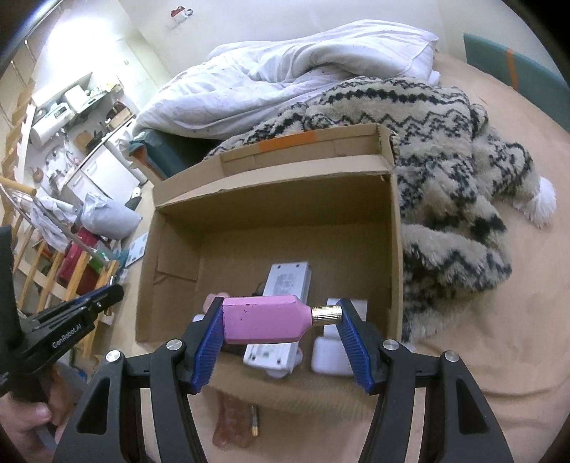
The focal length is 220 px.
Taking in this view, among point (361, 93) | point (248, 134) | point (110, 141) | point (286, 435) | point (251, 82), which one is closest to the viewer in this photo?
point (286, 435)

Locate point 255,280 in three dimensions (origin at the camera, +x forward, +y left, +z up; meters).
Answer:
(0.284, 0.037, -0.044)

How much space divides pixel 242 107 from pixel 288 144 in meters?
0.246

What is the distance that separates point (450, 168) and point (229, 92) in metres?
0.536

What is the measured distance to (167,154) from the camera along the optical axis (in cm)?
51.5

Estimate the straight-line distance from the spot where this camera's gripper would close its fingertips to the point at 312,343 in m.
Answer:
0.129

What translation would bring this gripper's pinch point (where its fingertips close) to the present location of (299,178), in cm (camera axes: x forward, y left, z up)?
(4.5, -1.2, 9.3)

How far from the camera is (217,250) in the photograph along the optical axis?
325 millimetres

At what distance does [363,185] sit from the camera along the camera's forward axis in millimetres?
167

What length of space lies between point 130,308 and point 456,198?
157.1 centimetres

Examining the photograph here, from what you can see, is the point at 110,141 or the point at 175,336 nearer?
the point at 175,336

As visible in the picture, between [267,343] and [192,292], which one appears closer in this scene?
[267,343]

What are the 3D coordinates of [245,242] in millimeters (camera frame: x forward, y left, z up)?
(306, 53, 7)

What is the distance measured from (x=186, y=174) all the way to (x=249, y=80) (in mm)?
589

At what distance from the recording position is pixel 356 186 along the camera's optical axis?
171 millimetres

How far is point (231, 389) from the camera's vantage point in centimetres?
15.7

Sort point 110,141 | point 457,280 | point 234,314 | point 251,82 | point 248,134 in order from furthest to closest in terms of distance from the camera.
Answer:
point 110,141, point 251,82, point 248,134, point 457,280, point 234,314

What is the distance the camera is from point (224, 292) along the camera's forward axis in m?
0.290

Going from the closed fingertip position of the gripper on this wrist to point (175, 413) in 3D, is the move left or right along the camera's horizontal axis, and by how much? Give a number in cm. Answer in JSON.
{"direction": "left", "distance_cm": 3.1}

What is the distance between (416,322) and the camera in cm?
18.4

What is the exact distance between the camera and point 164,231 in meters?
0.271

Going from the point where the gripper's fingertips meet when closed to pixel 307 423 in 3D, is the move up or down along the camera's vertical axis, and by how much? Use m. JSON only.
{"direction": "down", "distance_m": 0.157}

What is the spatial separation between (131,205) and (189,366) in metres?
2.626

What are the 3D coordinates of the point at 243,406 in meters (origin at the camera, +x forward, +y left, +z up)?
(0.214, 0.050, -0.195)

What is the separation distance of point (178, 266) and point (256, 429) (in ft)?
0.803

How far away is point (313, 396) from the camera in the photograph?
152 millimetres

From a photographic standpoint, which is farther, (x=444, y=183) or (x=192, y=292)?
(x=192, y=292)
